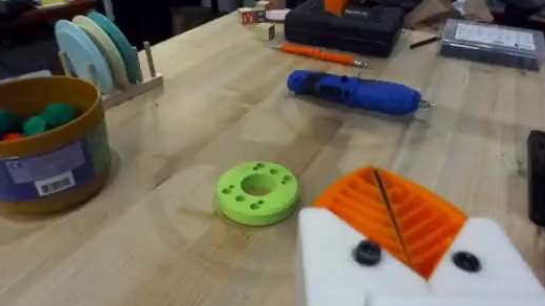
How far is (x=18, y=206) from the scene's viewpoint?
0.381 m

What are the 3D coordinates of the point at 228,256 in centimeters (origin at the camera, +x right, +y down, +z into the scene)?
(-4.1, 9.8, 35.9)

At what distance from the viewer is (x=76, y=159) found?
38.0cm

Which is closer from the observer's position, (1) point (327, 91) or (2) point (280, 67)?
(1) point (327, 91)

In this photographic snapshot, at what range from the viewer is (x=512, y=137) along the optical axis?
532mm

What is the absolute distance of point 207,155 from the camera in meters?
0.493

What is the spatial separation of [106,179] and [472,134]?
487 mm

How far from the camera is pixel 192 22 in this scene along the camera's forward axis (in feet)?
8.572

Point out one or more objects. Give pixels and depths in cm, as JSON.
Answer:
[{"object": "orange-rimmed bucket", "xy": [31, 145], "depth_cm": 34.5}, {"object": "blue screwdriver", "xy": [355, 91], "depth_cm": 57.8}]

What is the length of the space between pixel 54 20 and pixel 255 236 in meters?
1.439

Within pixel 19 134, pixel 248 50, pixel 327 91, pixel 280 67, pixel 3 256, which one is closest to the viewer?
pixel 3 256

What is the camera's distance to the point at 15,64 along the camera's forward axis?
2505 millimetres

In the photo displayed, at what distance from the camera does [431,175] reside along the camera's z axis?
18.04 inches

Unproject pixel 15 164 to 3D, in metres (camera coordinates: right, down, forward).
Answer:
(-0.232, 0.010, 0.350)

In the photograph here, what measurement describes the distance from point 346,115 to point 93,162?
1.161 ft

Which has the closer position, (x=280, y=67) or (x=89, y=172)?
(x=89, y=172)

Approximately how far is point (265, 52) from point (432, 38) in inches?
15.31

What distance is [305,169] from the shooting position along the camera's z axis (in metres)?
0.468
